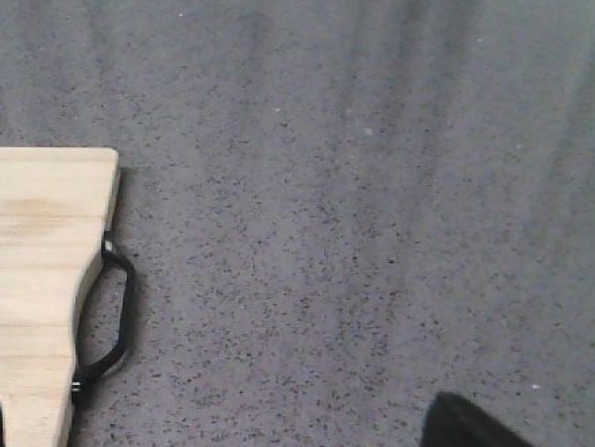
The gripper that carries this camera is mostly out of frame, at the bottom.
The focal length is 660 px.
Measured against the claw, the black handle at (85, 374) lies left.
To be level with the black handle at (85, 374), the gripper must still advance 17 cm.
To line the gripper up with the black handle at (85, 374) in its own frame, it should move 6 cm left and 8 cm down.
